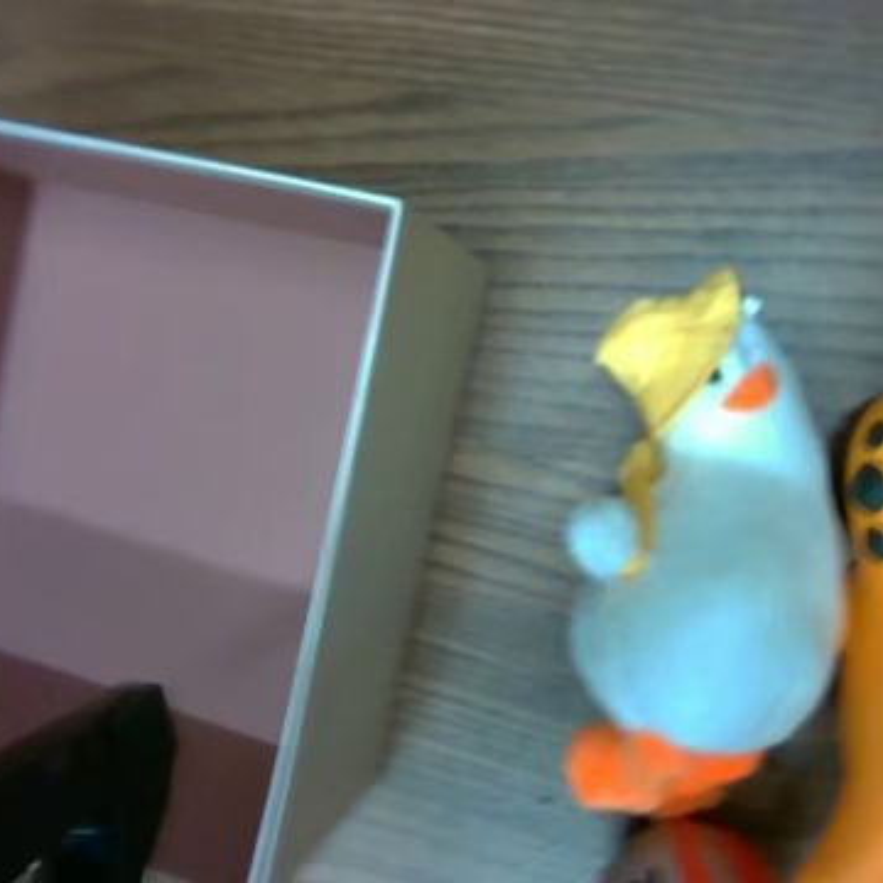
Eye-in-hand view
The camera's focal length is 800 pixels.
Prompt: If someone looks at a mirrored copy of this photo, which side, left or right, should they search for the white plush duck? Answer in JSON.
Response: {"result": "left"}

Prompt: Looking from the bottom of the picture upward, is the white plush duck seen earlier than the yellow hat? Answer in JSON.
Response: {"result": "yes"}

